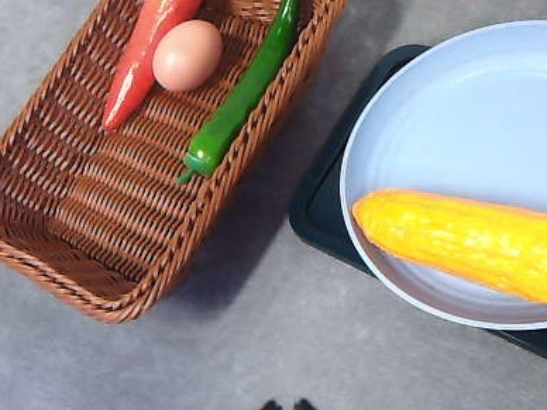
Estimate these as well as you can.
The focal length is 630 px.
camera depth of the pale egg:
18 inches.
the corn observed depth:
13 inches.
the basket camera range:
19 inches.
